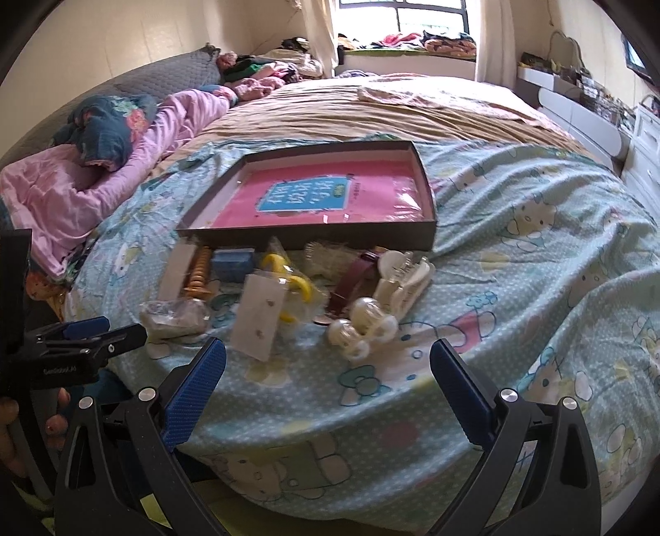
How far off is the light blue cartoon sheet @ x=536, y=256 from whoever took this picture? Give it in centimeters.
20.4
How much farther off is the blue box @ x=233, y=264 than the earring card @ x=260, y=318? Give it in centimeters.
4.1
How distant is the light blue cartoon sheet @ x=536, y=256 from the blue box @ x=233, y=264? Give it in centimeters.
31.7
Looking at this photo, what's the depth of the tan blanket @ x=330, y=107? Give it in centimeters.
72.4
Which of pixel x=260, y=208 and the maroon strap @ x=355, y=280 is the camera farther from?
pixel x=260, y=208
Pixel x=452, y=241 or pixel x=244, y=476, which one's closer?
pixel x=244, y=476
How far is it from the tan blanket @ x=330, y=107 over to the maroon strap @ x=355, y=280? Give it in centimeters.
76.9
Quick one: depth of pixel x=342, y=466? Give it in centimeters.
13.1
